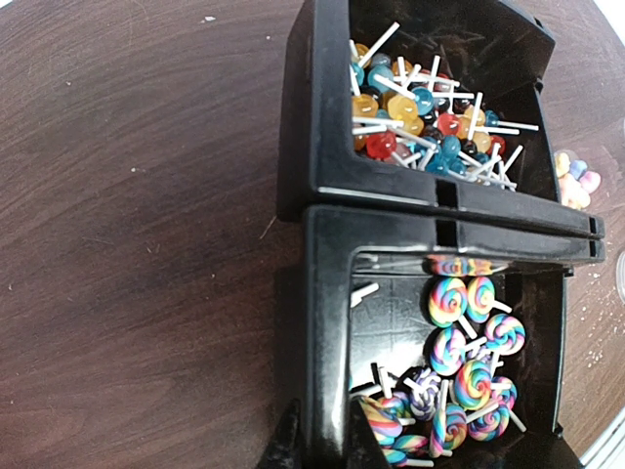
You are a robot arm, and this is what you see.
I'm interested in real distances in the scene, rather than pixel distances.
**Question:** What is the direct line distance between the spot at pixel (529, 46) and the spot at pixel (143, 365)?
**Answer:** Around 0.30 m, point to point.

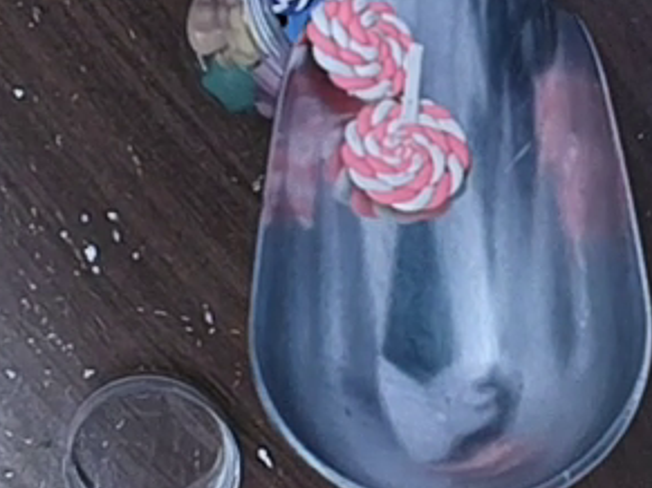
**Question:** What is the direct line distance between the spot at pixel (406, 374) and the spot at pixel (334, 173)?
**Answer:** Around 0.04 m, point to point.

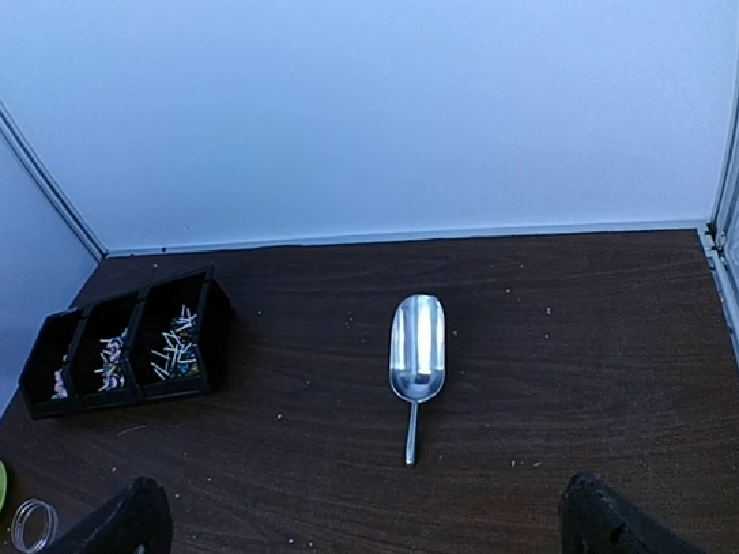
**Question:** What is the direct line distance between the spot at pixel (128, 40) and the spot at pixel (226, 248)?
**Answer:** Around 0.39 m, point to point.

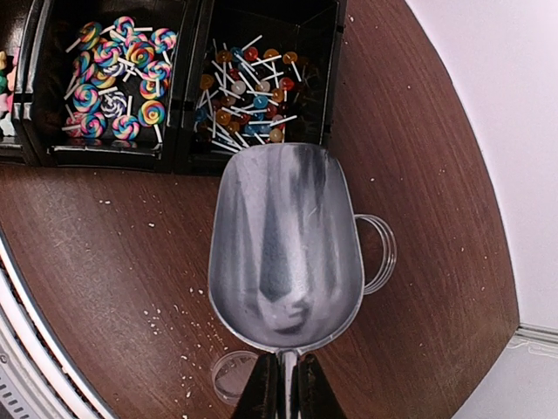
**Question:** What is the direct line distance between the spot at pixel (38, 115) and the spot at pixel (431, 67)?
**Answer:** Around 0.56 m, point to point.

